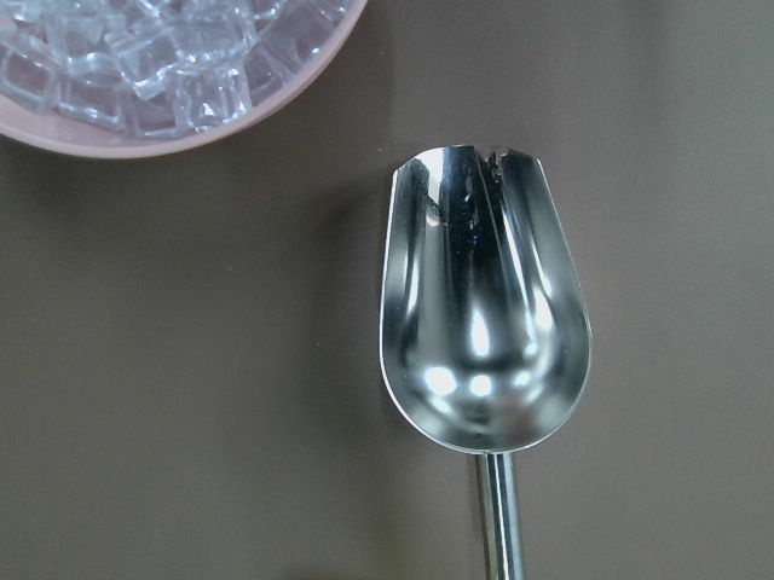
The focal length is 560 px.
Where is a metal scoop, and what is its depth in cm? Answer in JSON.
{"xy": [485, 344], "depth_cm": 27.5}
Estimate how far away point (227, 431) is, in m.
0.308
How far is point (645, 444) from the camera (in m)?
0.305
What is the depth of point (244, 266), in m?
0.295
